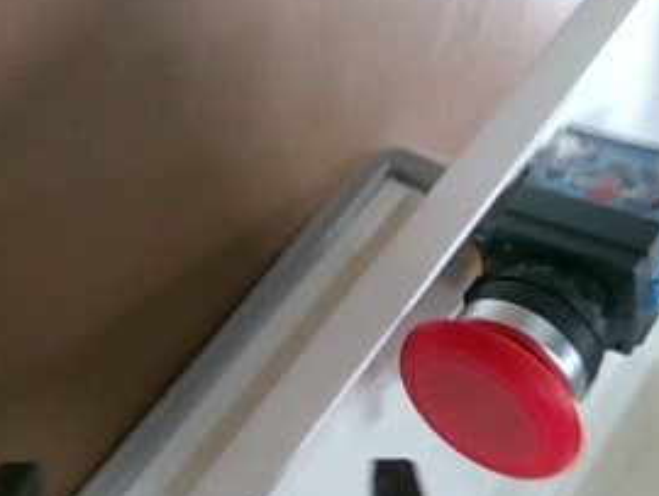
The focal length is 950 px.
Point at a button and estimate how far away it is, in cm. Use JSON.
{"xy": [496, 394], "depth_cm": 19.7}
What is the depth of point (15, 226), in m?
0.303
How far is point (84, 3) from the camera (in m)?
0.288
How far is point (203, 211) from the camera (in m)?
0.376
